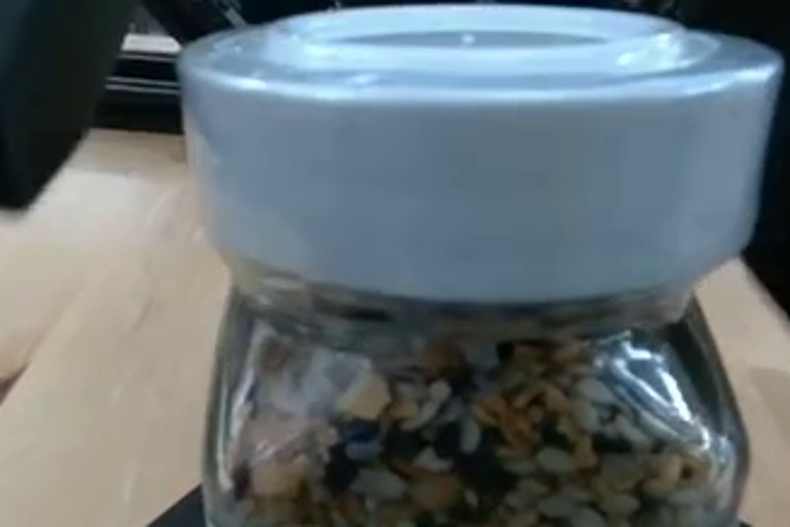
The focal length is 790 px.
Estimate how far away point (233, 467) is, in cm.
5.8
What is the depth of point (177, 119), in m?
0.380
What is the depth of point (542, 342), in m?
0.051
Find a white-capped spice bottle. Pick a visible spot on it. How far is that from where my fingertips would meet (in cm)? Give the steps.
Where the fingertips would meet: at (434, 499), depth ≈ 10.9 cm
White-capped spice bottle: at (481, 165), depth ≈ 4.3 cm
Forward = object depth − fingertip depth = 4.3 − 10.9 = -6.6 cm
Right of the fingertips ≈ -0.4 cm
Down from the fingertips ≈ -2.9 cm
Total distance = √(forward² + right² + down²) = √((-6.6)² + (-0.4)² + (-2.9)²) = 7.2 cm
